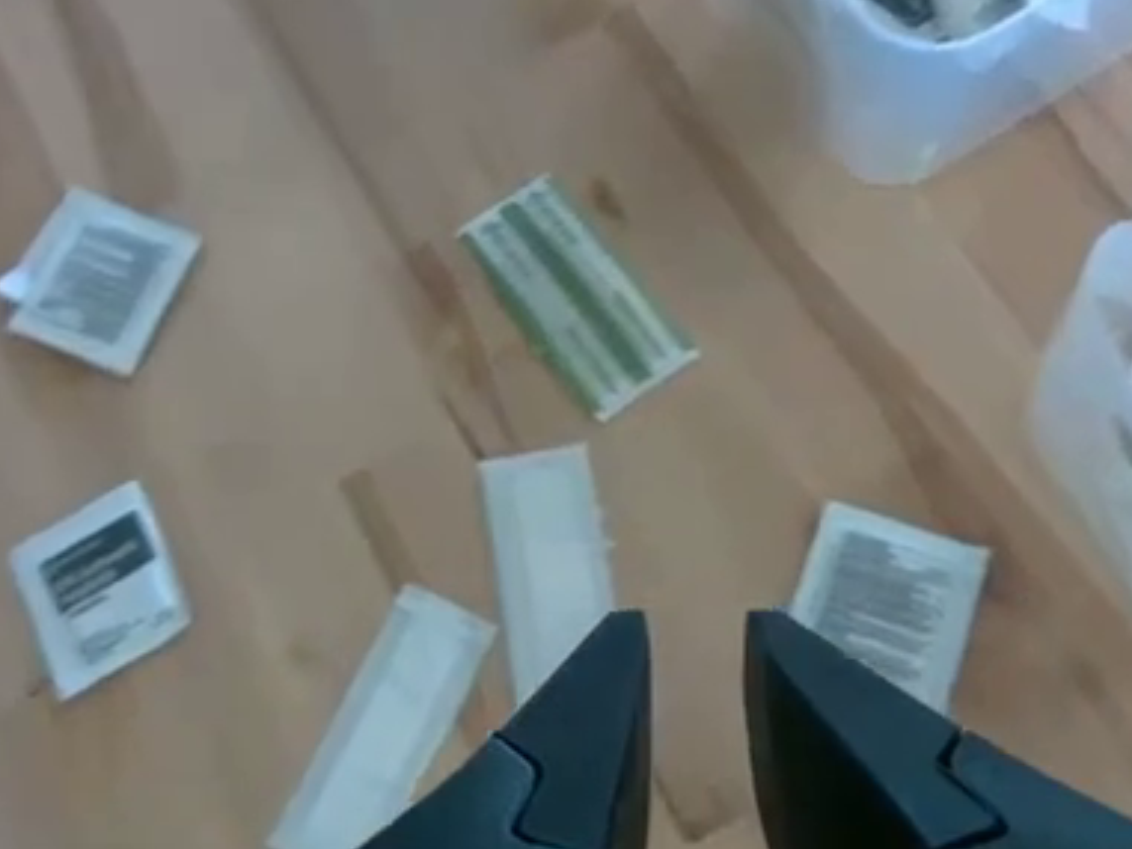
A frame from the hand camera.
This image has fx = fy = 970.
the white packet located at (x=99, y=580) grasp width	0.050 meters.
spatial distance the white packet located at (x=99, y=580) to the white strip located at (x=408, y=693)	0.112 meters.
